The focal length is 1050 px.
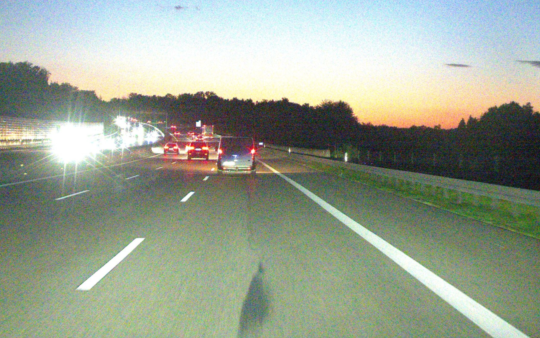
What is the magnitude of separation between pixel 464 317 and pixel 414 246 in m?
7.11

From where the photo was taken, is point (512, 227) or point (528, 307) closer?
point (528, 307)

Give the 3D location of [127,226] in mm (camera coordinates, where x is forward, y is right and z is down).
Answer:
(19607, -2662, 1071)

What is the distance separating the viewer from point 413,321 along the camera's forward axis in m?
9.49

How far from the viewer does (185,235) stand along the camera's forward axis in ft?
59.6

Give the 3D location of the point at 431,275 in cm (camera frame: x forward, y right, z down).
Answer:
(1298, 199, 130)

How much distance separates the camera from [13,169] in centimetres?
4460

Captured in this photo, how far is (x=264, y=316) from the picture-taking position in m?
9.58

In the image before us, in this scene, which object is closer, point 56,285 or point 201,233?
point 56,285

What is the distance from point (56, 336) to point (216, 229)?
1102cm

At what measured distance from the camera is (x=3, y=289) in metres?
11.2

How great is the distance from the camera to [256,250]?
51.7 ft

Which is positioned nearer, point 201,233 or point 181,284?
point 181,284

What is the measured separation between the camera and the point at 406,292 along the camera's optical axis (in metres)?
11.4

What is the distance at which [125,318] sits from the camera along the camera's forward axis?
9.36 meters

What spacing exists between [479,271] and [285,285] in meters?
3.01

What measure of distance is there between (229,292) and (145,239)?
20.3ft

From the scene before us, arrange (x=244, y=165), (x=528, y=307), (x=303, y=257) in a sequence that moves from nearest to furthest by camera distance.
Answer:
(x=528, y=307), (x=303, y=257), (x=244, y=165)

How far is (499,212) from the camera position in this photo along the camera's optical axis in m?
24.6

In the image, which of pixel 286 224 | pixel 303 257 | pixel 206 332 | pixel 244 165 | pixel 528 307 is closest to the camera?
pixel 206 332

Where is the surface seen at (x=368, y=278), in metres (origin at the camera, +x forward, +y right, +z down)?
(12.64, 1.18, 1.30)

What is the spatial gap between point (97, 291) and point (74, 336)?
2.62 metres

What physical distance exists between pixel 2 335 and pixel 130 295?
2.49 meters
